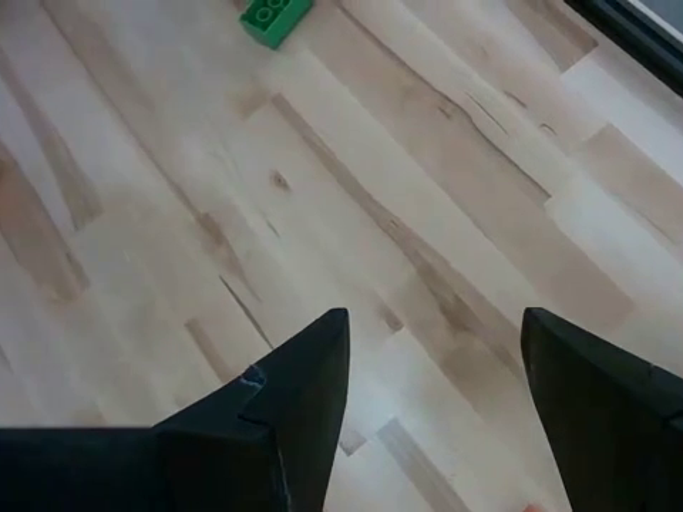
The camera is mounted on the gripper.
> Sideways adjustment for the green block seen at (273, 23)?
12.0 centimeters to the left
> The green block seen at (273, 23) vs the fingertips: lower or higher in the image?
higher
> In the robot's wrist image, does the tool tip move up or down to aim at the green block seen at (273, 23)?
up
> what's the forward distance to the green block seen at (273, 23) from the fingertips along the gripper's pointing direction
approx. 33.5 centimeters
